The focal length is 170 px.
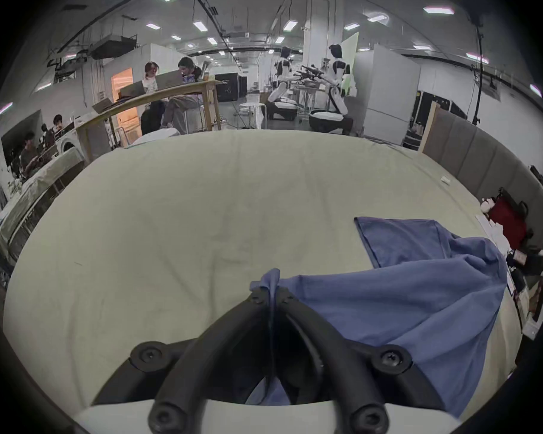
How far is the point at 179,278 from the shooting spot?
18.1 centimetres

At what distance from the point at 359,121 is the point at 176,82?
9.432 feet

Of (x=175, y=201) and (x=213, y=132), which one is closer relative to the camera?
(x=175, y=201)

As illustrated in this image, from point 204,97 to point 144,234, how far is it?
1.43m

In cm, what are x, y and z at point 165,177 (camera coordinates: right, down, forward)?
(-25.9, -9.6, 35.8)

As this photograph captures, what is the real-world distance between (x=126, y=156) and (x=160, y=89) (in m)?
1.41

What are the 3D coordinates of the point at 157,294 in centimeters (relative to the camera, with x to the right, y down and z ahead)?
(-13.8, 9.4, 16.2)

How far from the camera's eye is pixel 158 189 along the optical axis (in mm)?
319

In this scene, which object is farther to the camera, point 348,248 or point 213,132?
point 213,132

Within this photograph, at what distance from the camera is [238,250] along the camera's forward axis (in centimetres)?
21.9

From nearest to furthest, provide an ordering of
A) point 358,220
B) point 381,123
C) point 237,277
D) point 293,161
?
point 237,277 → point 358,220 → point 293,161 → point 381,123

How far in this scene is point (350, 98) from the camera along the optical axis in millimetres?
2584

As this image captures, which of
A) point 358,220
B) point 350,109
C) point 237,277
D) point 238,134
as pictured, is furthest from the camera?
point 350,109

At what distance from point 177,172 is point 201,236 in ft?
0.80

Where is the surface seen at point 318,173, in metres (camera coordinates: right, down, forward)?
(0.114, -0.105, 0.390)

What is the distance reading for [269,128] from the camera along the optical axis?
251.3cm

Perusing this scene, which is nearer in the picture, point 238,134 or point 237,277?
point 237,277

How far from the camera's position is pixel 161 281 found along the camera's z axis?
0.571 ft

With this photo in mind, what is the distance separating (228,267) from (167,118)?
2.30 meters

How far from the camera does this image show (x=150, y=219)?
0.824 feet

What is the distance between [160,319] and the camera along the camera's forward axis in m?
0.14

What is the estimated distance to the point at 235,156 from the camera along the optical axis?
0.44m

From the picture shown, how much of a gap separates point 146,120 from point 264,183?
7.652 ft
